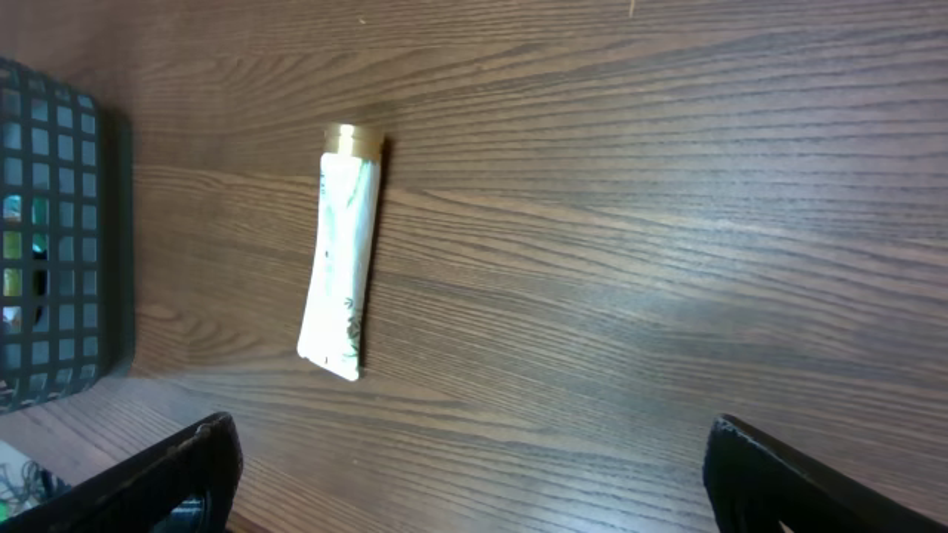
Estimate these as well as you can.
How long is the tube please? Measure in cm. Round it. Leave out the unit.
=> 21
